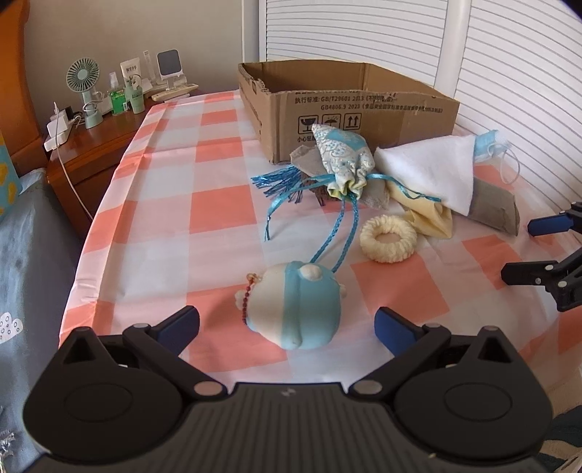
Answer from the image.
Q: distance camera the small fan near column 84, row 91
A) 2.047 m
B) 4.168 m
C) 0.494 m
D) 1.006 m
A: C)
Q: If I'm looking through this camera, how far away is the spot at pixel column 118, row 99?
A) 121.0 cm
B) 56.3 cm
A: B)
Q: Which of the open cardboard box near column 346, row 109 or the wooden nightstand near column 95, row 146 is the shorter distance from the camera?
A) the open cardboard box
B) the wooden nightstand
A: A)
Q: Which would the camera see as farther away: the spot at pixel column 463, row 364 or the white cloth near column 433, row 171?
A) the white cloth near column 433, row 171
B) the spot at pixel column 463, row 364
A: A)
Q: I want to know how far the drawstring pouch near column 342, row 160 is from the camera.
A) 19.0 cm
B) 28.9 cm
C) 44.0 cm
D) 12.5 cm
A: A)
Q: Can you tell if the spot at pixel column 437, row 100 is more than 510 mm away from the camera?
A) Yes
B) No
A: B)
